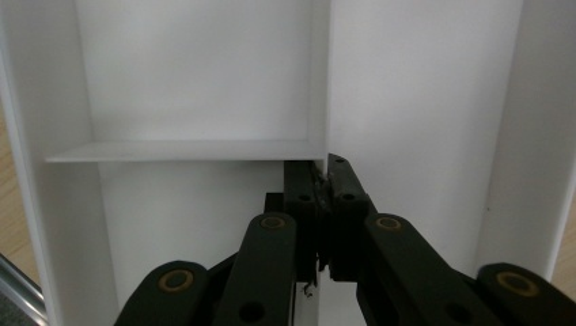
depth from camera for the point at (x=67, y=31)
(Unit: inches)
4.2
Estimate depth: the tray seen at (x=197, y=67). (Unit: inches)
5.6
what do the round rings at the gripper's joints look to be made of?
They look like a brass-coloured metal.
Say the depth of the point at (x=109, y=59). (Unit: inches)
4.9
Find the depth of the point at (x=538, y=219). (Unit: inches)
5.0
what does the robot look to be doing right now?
It's holding its black gripper, fingers together, down at the dividers of a white compartment tray.
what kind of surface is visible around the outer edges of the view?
light wood-look surface
